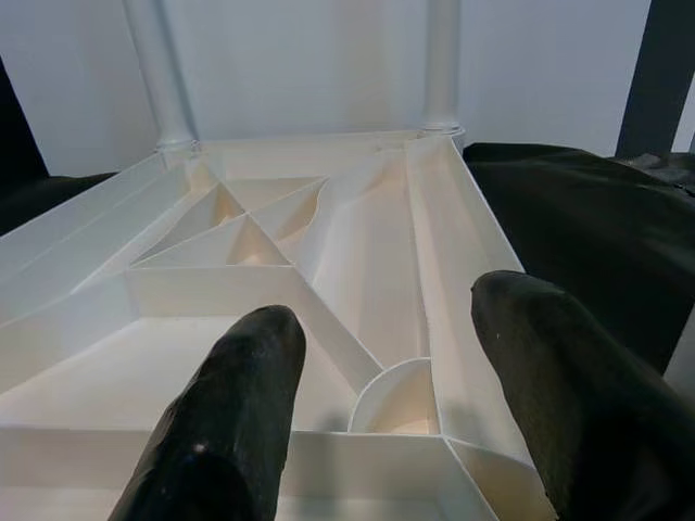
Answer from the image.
distance from camera to point 367,486: 13.4 cm
depth reading for point 256,319: 9.2 cm
range point 394,68 to point 418,123: 6.9 cm
depth to point 394,68: 51.8 cm
point 444,30 or point 539,294 in front: point 539,294
camera-nearest of point 76,363 and point 418,123: point 76,363
